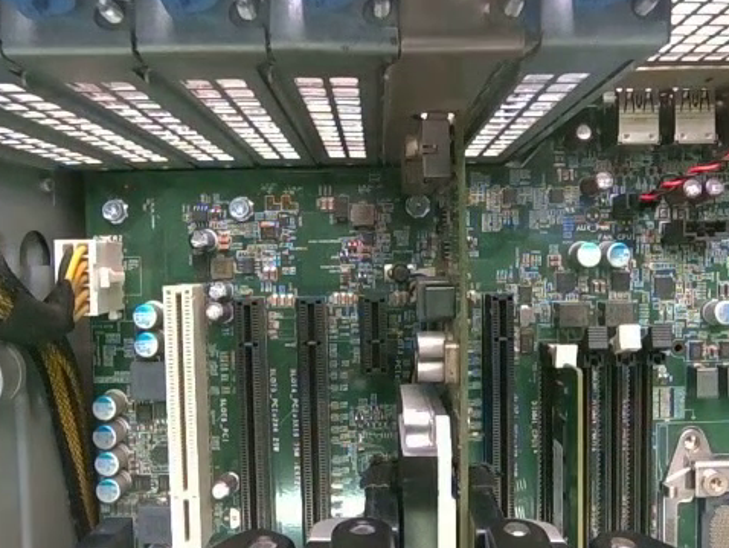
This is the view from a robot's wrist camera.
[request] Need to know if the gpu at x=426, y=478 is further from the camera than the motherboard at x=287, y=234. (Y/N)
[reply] N
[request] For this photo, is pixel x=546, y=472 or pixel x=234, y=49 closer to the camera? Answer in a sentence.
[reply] Pixel x=234, y=49 is in front.
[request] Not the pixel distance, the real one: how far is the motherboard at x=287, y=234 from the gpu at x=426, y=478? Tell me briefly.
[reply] approx 10.1 cm
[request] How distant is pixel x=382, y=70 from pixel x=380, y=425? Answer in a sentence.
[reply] They're about 13.0 cm apart.
